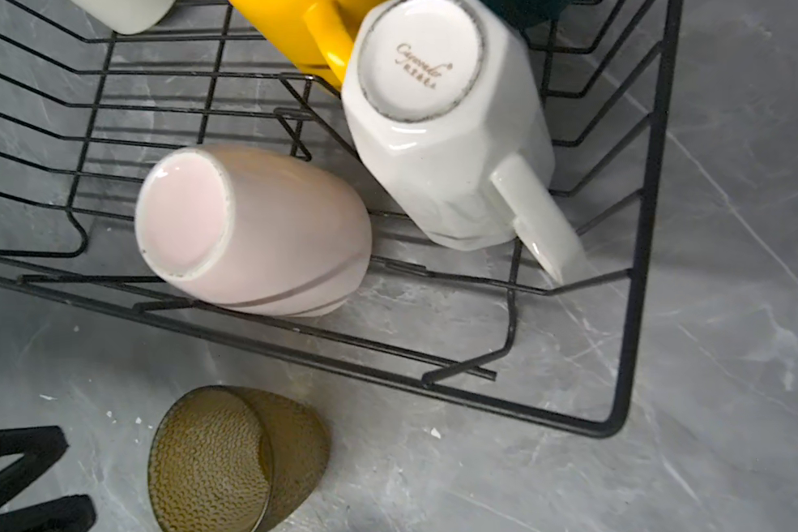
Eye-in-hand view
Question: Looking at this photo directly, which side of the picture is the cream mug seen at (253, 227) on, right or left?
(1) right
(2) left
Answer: 2

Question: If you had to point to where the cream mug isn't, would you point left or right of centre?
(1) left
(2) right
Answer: 2

